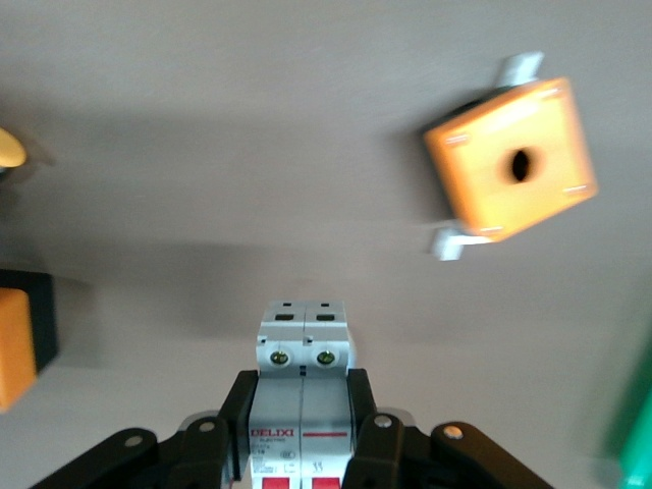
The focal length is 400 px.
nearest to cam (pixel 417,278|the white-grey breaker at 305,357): white-grey breaker at 305,357
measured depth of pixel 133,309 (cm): 31.3
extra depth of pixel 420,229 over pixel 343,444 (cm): 17.4
